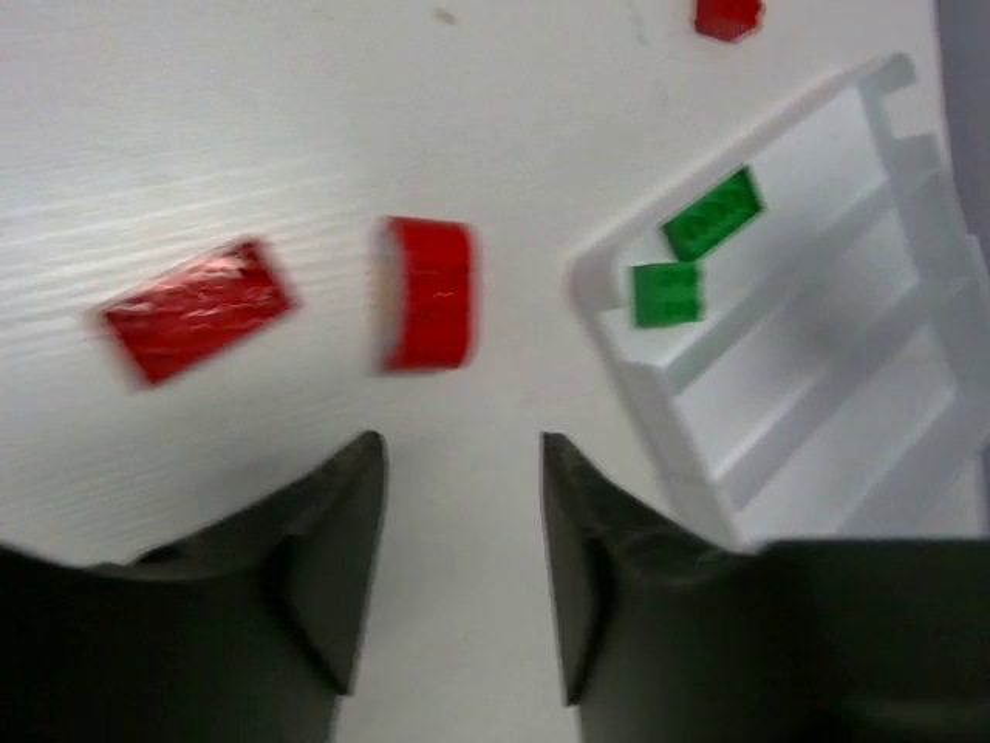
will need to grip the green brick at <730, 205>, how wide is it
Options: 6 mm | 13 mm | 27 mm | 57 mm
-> 27 mm
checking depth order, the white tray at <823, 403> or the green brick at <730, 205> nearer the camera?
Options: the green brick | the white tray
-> the green brick
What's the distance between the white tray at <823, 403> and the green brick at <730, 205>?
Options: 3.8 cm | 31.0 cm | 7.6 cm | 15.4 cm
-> 15.4 cm
